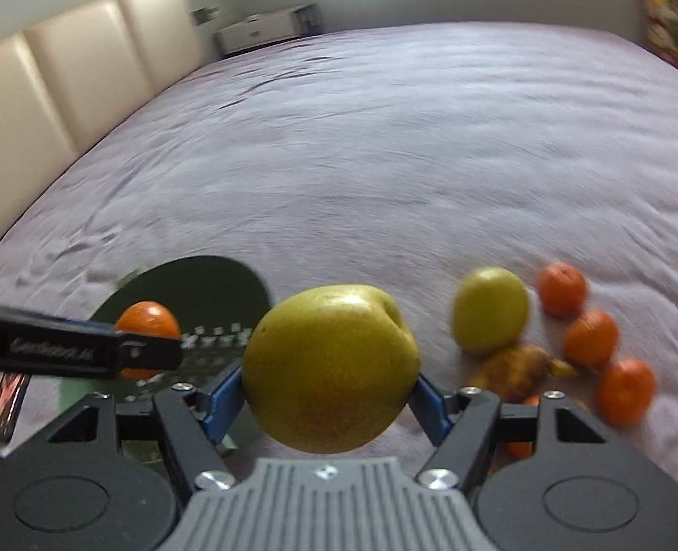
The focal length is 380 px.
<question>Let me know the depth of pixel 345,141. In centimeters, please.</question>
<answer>59.2 centimeters</answer>
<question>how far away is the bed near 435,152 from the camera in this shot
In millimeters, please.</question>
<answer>508 millimeters</answer>
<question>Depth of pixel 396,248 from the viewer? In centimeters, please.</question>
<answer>38.7 centimeters</answer>
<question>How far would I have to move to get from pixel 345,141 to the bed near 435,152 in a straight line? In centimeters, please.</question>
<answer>15.7 centimeters</answer>
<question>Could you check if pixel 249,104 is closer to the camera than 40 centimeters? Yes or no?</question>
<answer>no</answer>
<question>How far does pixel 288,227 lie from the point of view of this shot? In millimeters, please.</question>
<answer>454 millimeters</answer>
